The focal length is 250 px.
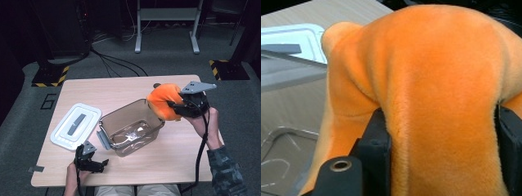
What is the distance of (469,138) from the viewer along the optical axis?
0.076 meters

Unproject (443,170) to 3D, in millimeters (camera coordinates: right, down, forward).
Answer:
(16, 22, 75)

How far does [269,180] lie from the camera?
1.140 ft

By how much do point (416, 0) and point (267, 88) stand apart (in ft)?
5.882

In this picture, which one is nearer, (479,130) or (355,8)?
(479,130)

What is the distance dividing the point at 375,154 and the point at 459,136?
0.027m

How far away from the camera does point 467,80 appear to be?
80 millimetres

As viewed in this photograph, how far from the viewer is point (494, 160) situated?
0.074 m

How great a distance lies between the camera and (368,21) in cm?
62.5

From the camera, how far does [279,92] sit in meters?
0.376

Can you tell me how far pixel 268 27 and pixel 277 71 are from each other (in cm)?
29.4

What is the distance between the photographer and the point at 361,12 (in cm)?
65.1

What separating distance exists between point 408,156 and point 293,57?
280 millimetres

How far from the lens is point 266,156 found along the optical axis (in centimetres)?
37.1

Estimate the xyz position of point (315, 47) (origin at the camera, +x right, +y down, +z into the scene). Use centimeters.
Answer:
(-15.4, -10.1, 53.6)

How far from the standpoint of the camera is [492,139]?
7.6 cm

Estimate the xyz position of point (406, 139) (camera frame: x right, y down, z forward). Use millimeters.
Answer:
(5, 13, 78)

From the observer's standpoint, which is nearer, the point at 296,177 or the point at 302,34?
the point at 296,177

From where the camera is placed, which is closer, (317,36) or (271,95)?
(271,95)

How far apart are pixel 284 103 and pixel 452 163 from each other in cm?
36.6

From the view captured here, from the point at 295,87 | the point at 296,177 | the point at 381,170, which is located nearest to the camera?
the point at 381,170

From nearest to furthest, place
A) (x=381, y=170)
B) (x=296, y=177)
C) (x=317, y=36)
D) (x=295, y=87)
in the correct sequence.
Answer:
(x=381, y=170), (x=296, y=177), (x=295, y=87), (x=317, y=36)
